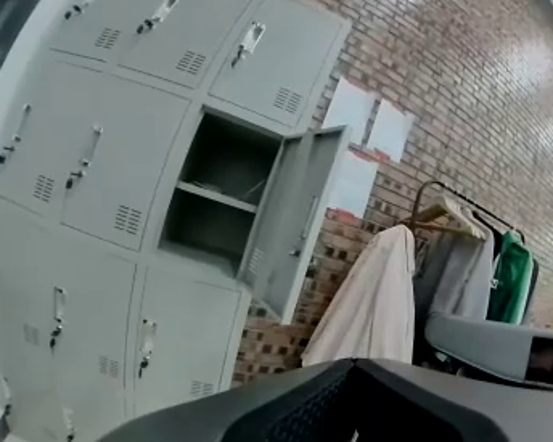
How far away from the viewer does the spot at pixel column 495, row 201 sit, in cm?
approx. 126.4 cm
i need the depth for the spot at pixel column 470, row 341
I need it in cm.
approx. 10.0 cm
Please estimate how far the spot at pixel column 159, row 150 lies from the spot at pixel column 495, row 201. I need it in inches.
approx. 77.1 in
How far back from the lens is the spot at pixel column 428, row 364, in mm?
approx. 853 mm
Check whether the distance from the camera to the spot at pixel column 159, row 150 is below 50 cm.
no
